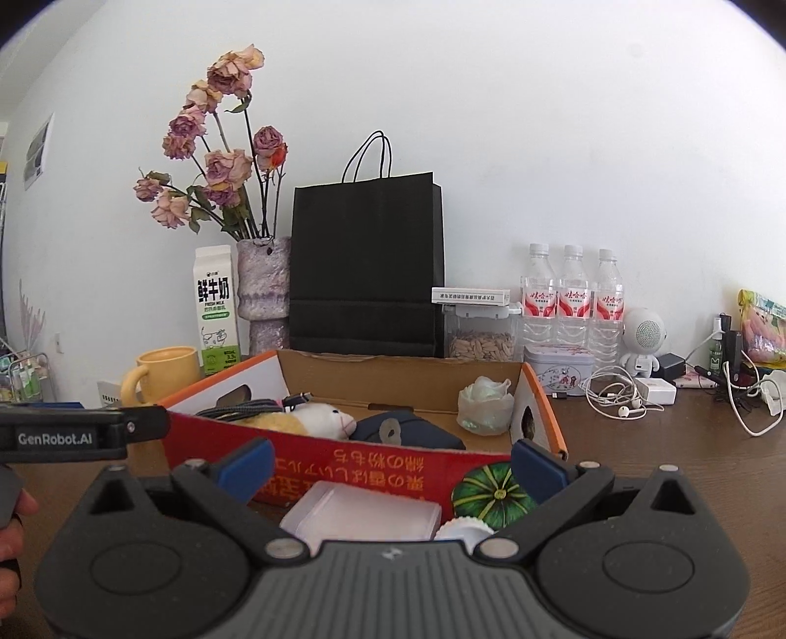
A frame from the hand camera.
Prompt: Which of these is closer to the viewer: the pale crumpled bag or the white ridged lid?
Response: white ridged lid

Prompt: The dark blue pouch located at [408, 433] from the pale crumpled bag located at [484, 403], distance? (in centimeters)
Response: 11.1

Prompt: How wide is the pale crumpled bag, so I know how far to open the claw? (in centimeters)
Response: 6.2

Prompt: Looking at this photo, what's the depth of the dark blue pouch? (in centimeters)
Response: 29.5

